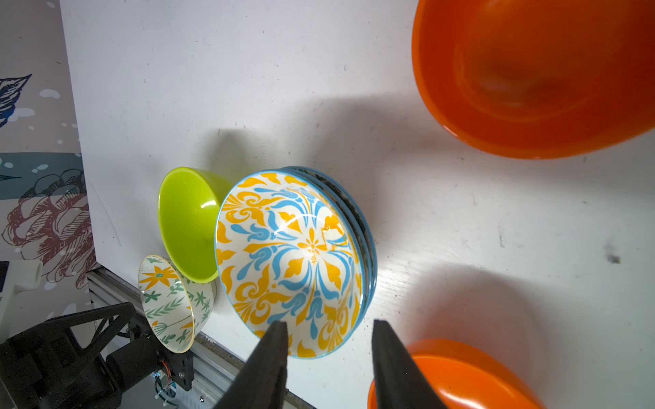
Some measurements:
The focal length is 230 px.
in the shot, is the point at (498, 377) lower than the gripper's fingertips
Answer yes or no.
Yes.
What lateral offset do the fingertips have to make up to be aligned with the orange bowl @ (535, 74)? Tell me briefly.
That's 4.8 inches to the right.
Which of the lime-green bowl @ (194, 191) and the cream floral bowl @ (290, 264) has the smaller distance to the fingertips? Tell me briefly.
It's the cream floral bowl.
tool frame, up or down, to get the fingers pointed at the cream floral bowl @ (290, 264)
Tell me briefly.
Shift down.
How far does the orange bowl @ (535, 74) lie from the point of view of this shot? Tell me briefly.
It's about 5.3 inches away.
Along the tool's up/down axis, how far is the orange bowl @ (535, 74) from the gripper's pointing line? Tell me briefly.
A correction of 3.6 inches up.
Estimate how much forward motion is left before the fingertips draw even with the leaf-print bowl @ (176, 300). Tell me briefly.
Looks like 6.6 inches.
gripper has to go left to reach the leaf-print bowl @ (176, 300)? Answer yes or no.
yes
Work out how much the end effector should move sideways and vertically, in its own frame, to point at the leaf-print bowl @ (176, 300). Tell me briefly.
Go 8.4 inches to the left and 6.7 inches down.
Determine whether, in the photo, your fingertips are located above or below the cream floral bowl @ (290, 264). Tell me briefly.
The fingertips appear below the cream floral bowl @ (290, 264) in the photo.
